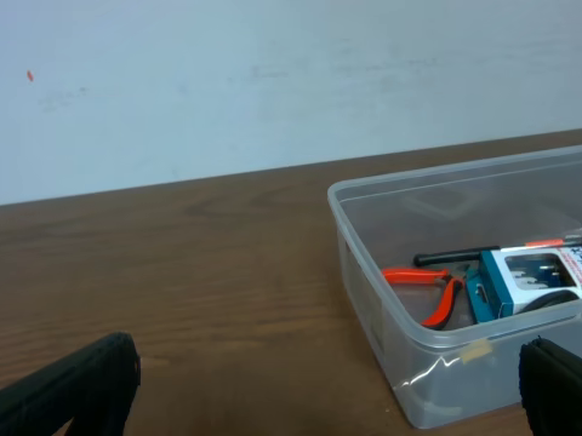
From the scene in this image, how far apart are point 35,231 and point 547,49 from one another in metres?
0.761

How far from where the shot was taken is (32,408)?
69mm

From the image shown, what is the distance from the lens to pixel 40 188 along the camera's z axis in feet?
1.893

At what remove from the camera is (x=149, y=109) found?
540mm

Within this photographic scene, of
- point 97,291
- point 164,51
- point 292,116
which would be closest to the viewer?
point 97,291

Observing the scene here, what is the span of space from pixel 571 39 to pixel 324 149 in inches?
16.64

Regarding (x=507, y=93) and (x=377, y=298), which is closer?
(x=377, y=298)

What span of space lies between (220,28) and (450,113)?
357mm

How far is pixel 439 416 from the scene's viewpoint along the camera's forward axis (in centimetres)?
23.7

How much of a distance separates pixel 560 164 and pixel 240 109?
398 millimetres

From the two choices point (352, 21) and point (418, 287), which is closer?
point (418, 287)

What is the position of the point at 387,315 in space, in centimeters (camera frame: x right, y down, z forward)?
(5.4, 5.5, 21.6)

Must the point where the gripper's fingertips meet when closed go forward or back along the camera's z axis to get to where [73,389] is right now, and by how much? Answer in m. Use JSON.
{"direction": "back", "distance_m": 0.017}

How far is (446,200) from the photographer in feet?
1.201

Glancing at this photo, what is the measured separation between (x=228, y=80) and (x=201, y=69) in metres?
0.035

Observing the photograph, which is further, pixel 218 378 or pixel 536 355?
pixel 218 378

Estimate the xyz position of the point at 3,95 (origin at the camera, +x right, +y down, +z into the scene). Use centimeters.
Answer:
(-35.0, -15.1, 51.5)

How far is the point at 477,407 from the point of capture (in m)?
0.240

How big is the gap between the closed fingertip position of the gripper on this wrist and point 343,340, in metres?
0.232

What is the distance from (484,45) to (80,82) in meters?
0.553

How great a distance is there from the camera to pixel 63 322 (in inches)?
14.41

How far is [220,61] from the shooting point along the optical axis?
521 mm

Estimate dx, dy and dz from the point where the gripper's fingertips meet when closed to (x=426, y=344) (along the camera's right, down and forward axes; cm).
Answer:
(6.0, 3.1, 9.9)

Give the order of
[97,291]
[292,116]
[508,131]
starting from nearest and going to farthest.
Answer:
[97,291] → [292,116] → [508,131]

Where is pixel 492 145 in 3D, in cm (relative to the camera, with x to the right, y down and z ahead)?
(33.0, -11.8, 61.3)

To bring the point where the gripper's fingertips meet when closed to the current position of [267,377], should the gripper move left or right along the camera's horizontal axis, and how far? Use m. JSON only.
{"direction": "left", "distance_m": 0.025}

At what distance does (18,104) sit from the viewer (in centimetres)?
52.2
